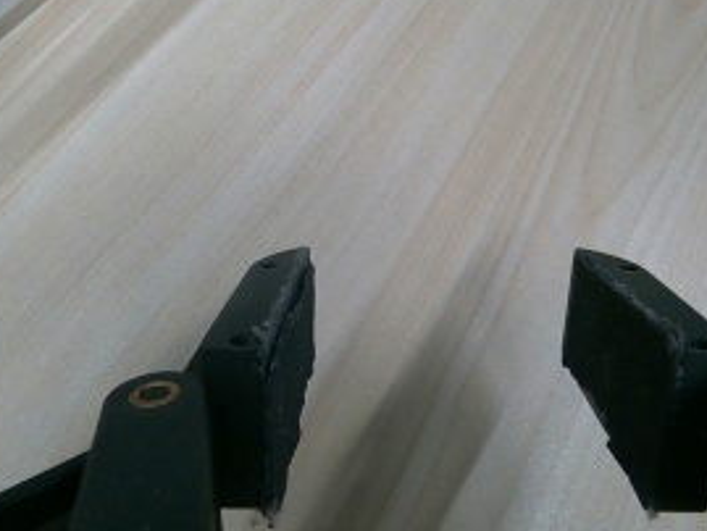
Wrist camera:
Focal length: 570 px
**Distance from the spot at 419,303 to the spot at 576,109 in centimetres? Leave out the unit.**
7.5

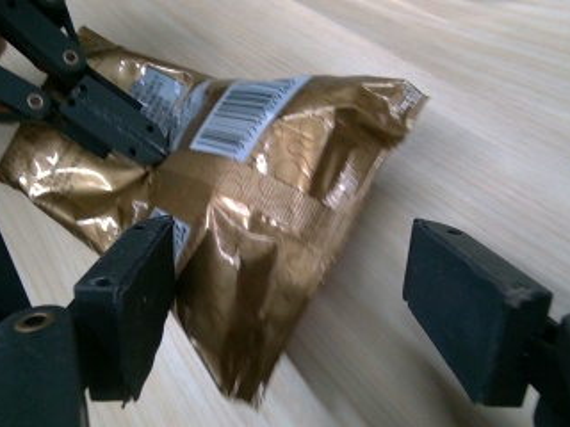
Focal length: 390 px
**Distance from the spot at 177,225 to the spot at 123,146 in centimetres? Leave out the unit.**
5.1

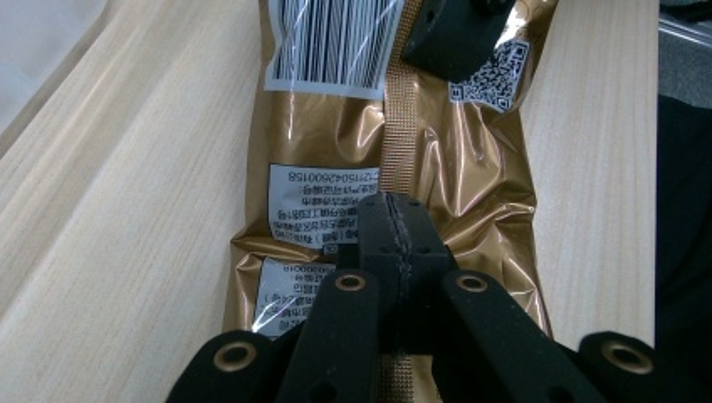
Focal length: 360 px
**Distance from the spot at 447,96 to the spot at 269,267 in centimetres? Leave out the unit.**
6.5

